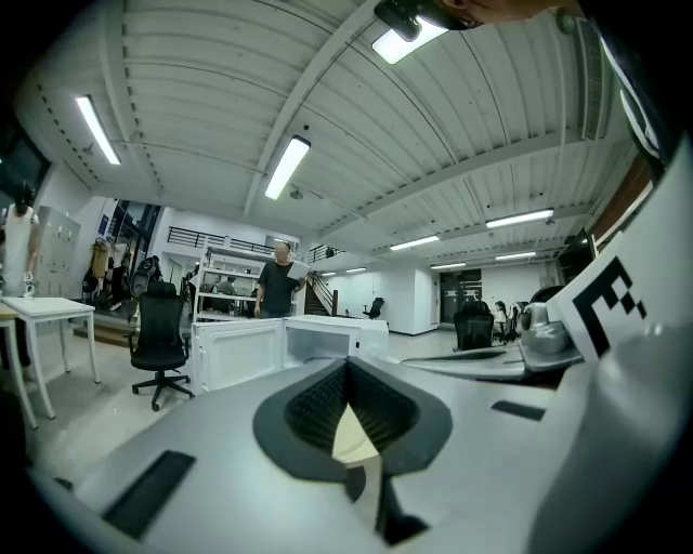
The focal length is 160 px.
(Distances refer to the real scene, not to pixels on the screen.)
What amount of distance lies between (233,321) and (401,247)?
3.890m

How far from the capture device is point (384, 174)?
2.142 metres

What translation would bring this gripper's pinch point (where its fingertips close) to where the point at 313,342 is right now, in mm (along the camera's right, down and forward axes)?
(-188, 322, 777)

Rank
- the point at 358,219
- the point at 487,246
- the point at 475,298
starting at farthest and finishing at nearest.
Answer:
1. the point at 475,298
2. the point at 487,246
3. the point at 358,219

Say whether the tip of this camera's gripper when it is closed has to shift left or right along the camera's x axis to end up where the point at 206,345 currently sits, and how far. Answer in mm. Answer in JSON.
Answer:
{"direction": "left", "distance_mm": 377}

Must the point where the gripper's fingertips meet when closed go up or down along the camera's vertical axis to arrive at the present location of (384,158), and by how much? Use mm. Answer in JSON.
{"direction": "up", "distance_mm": 1611}

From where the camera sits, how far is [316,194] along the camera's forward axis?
7.785ft

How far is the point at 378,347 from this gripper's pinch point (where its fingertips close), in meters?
0.462

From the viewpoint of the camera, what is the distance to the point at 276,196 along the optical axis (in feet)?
7.107

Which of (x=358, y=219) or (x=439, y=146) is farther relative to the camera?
(x=358, y=219)

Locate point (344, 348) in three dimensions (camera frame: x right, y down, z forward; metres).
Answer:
(-0.001, 0.395, 0.849)

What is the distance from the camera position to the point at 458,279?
16.515ft

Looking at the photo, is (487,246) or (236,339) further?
(487,246)

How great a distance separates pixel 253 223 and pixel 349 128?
279.4 cm

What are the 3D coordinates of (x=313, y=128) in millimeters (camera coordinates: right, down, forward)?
(-349, -1657, 1422)

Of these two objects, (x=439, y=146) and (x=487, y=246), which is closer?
(x=439, y=146)

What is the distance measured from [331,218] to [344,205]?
68.0 cm

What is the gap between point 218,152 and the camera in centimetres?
154.8

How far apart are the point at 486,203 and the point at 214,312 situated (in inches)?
223.56

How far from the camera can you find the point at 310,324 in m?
0.629

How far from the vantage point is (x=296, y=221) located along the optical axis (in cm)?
372.6

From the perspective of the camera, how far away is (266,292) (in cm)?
197.7

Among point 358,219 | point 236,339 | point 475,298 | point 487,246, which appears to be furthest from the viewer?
point 475,298

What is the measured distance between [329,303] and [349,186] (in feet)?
15.725

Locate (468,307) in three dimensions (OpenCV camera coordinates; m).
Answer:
(1.520, 0.381, 1.718)

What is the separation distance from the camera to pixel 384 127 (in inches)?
54.19

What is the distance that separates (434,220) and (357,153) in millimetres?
2326
